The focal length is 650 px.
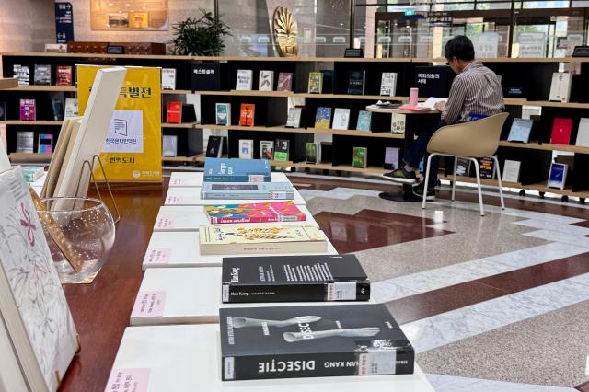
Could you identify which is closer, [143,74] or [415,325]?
[143,74]

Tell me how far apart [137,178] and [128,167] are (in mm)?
48

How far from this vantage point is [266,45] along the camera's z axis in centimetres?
873

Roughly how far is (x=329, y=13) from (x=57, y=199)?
810 cm

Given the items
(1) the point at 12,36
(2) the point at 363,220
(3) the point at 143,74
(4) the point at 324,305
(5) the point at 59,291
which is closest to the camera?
(5) the point at 59,291

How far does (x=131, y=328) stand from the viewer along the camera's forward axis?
1082 mm

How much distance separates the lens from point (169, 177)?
2.51 meters

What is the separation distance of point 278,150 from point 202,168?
0.89m

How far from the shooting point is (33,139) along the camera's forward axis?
802 centimetres

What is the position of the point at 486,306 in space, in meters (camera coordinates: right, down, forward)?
(1.00, 0.58, 3.38)

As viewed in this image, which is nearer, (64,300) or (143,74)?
(64,300)

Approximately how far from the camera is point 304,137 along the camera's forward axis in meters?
7.55

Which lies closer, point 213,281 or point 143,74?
point 213,281

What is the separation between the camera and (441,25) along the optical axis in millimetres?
8047

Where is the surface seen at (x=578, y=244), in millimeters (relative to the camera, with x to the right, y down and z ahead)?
(2016, 343, 4633)

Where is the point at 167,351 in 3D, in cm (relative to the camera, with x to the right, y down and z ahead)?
(-19, 24, 99)

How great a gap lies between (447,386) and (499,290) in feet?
4.23

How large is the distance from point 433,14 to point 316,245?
7.47 meters

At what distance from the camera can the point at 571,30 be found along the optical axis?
7.82 meters

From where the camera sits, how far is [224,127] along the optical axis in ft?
24.7

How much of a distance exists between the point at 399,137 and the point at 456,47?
134 cm

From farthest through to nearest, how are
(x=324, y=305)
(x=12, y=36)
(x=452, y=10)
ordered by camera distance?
(x=12, y=36) → (x=452, y=10) → (x=324, y=305)

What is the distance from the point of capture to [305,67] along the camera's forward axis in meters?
7.50
